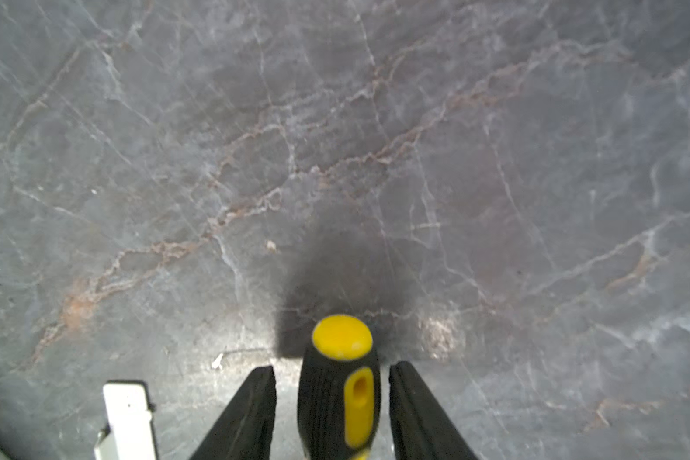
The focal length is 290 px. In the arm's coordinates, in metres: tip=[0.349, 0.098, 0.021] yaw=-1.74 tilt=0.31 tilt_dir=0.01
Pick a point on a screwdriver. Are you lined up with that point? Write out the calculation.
Screwdriver: at (339, 391)
Going straight down, the gripper lands at: (333, 389)
Offset right in the image ~ 0.001 m
Offset up in the image ~ 0.009 m
Image right, in the arm's axes = (cos(yaw), sin(yaw)) = (cos(-1.74), sin(-1.74)) = (-0.168, -0.986)
Image up, in the arm's axes = (-sin(yaw), cos(yaw)) = (0.986, -0.168)
Move = offset right * image right + offset up * image up = 0.001 * (-0.168, -0.986) + 0.009 * (0.986, -0.168) = (0.009, -0.002) m
Target = tip + move = (0.349, 0.098) + (0.009, -0.002) = (0.358, 0.096) m
Distance to move = sqrt(0.009**2 + (-0.002)**2) = 0.009 m
Lined up (within 0.02 m)? 0.009 < 0.02, so yes
